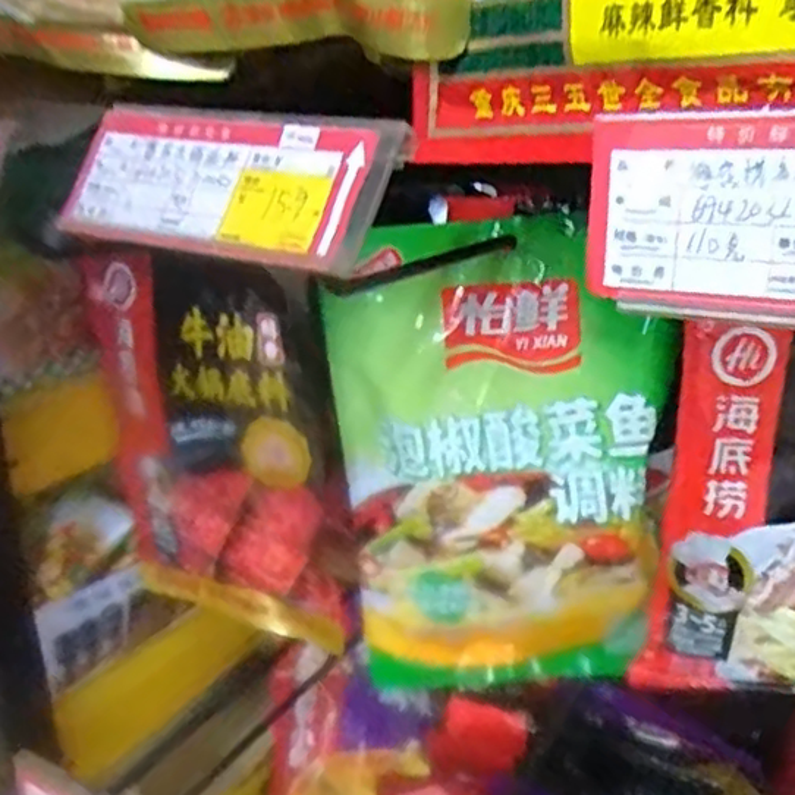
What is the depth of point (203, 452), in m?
0.435
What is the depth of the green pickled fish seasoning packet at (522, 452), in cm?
43.1
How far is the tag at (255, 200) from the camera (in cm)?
22.2
